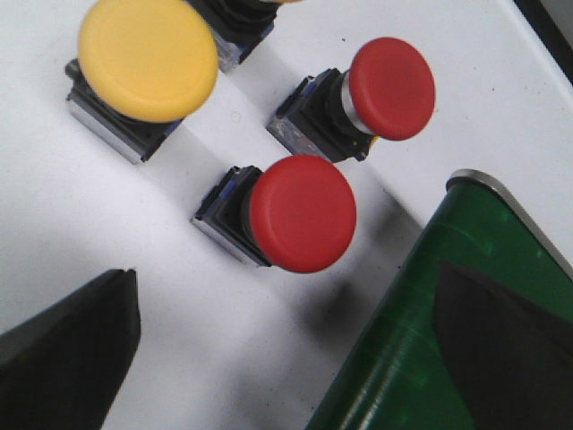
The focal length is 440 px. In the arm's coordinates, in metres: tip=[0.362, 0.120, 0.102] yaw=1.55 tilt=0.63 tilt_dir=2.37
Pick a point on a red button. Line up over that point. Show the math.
Red button: at (303, 205)
Where the gripper would land: (188, 283)
Offset right in the image ≈ 0.015 m
Offset up in the image ≈ 0.032 m
Image right, in the arm's axes = (cos(yaw), sin(yaw)) = (cos(1.55), sin(1.55)) = (0.021, 1.000)
Image up, in the arm's axes = (-sin(yaw), cos(yaw)) = (-1.000, 0.021)
Move = offset right × image right + offset up × image up = 0.015 × (0.021, 1.000) + 0.032 × (-1.000, 0.021) = (-0.032, 0.016) m
Goal = tip + move = (0.362, 0.120) + (-0.032, 0.016) = (0.330, 0.136) m
Length of the move = √((-0.032)² + 0.016²) = 0.036 m
Lined up before the move (within 0.02 m)? 0.036 ≥ 0.02, so no
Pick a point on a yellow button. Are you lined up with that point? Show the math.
Yellow button: at (148, 53)
Where the gripper would land: (188, 283)
Offset right in the image ≈ -0.035 m
Offset up in the image ≈ 0.072 m
Image right, in the arm's axes = (cos(yaw), sin(yaw)) = (cos(1.55), sin(1.55)) = (0.021, 1.000)
Image up, in the arm's axes = (-sin(yaw), cos(yaw)) = (-1.000, 0.021)
Move = offset right × image right + offset up × image up = -0.035 × (0.021, 1.000) + 0.072 × (-1.000, 0.021) = (-0.073, -0.033) m
Goal = tip + move = (0.362, 0.120) + (-0.073, -0.033) = (0.289, 0.087) m
Length of the move = √((-0.073)² + (-0.033)²) = 0.080 m
Lined up (within 0.02 m)? 0.080 ≥ 0.02, so no
